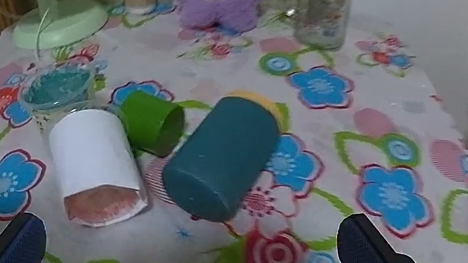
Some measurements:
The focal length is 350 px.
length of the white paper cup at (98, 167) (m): 0.097
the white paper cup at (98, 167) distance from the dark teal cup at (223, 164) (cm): 8.9
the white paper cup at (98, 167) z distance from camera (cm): 23.5
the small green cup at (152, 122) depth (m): 0.296
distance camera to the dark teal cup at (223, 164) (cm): 25.3
